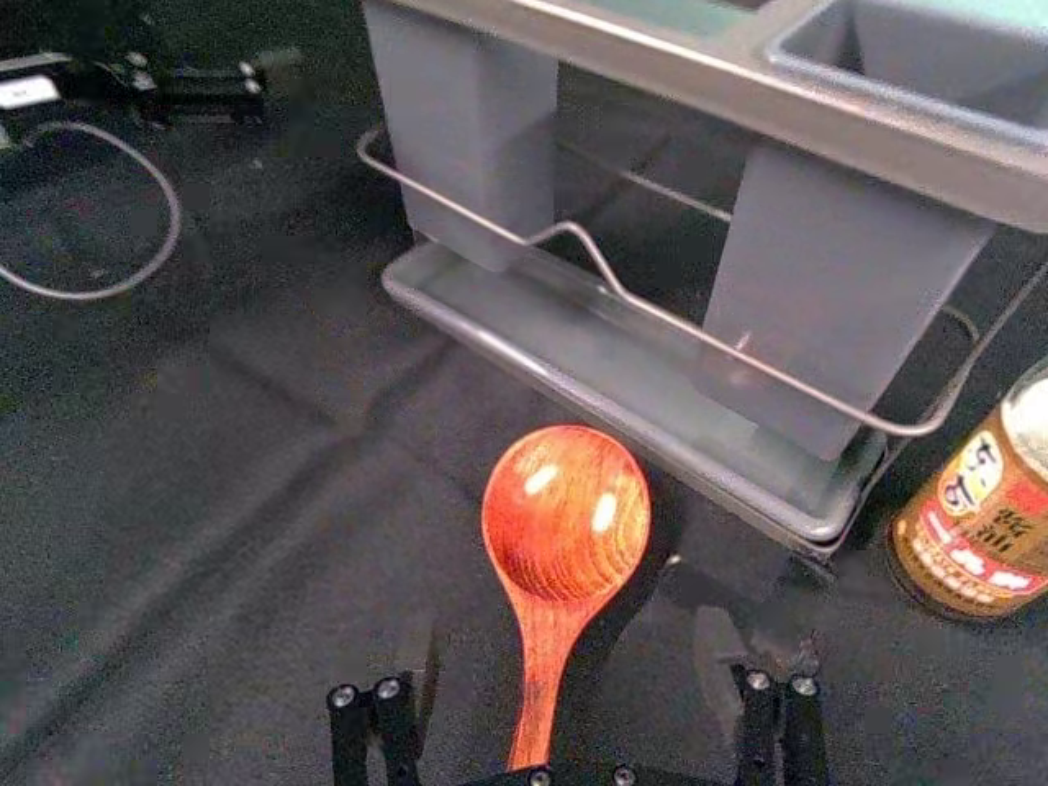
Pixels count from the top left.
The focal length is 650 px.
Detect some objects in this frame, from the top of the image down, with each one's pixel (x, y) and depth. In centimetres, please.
1. gray utensil holder rack: [829, 274]; 17.2 cm
2. wooden spoon: [565, 518]; 24.0 cm
3. brown glass bottle: [973, 541]; 19.7 cm

